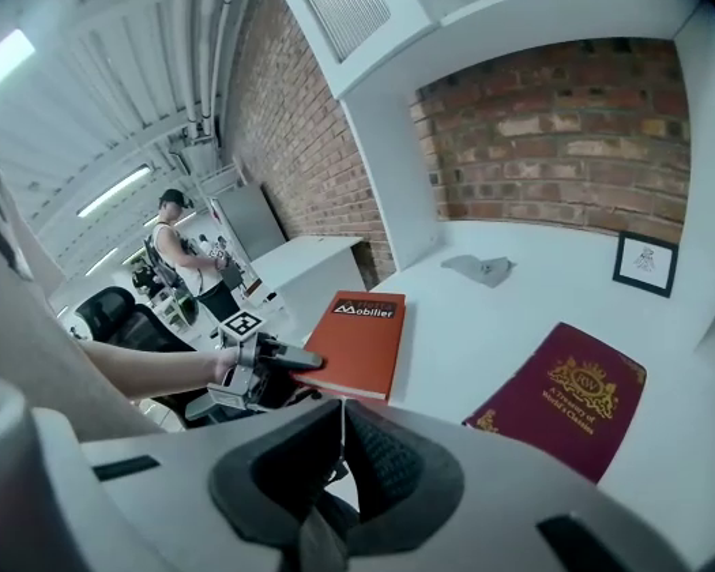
1. Could you work out the distance between the spot at pixel [475, 135] and the orange book at [360, 343] (cm)?
My estimate is 66.6 cm.
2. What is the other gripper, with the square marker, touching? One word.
Book
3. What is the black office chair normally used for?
It is used for sitting on, usually while working at a desk.
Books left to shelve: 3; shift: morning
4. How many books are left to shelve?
3 books
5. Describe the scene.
A white desk against a brick wall holds an orange book, a dark red book with gold lettering, a grey cloth-like item and a small black-framed picture. An arm on the left holds a gripper against the orange book. Behind it, a person in a cap and sleeveless top stands in a bright workspace.
